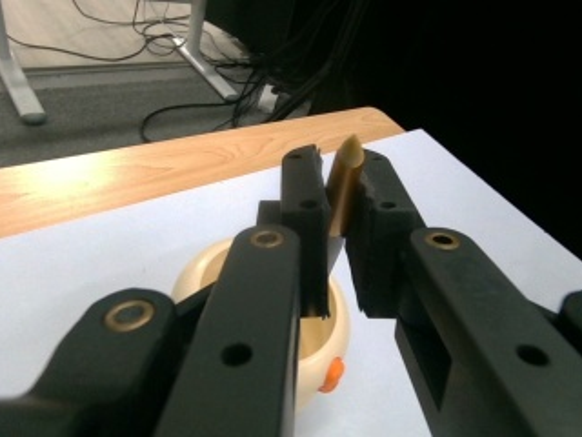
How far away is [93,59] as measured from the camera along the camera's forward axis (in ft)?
5.430

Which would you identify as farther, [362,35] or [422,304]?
[362,35]

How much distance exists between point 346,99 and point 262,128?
1.135 meters

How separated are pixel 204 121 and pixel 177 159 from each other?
122.5 centimetres

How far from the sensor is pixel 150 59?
1.791 m

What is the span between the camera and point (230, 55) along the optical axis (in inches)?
82.33

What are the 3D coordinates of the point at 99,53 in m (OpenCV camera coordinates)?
(-0.807, -0.695, 1.695)

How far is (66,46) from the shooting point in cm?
165.1

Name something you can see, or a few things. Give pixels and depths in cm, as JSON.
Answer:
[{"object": "thin brown stick", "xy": [342, 179], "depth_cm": 10.0}]

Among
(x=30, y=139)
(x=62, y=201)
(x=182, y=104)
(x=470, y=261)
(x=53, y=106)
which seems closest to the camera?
(x=470, y=261)

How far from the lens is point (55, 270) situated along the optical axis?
0.295 m

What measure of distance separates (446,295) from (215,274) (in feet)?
0.607

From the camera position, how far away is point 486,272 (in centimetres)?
6.6

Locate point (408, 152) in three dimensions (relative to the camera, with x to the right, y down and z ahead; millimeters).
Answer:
(181, -102, 599)

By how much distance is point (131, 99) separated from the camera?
1556mm

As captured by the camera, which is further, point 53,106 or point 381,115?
point 53,106

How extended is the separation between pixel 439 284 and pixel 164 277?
28.6cm

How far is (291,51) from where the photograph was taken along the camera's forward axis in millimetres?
1805
